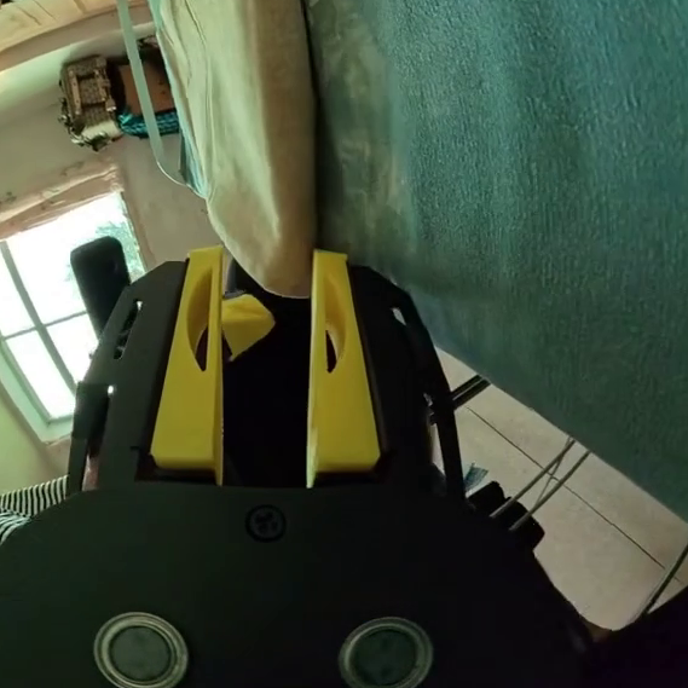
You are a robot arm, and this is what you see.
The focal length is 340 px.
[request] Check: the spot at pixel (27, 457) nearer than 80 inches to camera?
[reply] no
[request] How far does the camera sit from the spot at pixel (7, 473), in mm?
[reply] roughly 2314 millimetres
